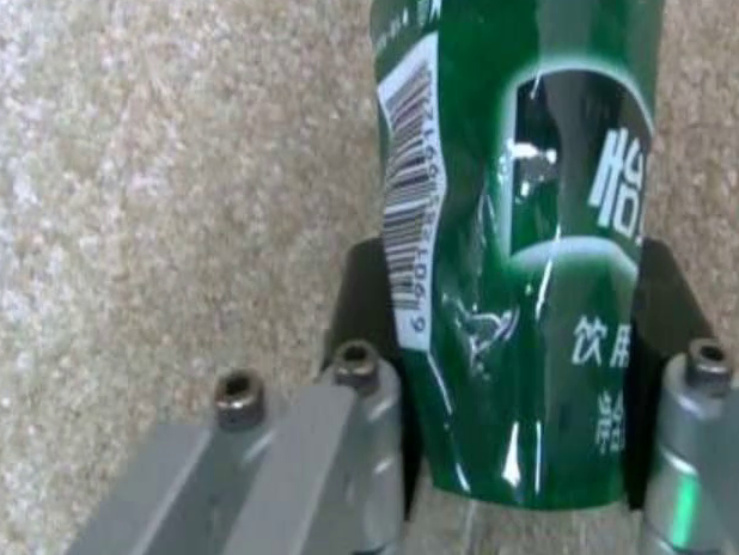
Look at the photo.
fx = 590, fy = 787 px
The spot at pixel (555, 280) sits 8 cm from the camera.
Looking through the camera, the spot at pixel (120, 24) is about 15 cm away.
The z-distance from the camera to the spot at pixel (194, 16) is 15 cm.
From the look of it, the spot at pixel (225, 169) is 14 cm from the camera.
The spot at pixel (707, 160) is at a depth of 12 cm.
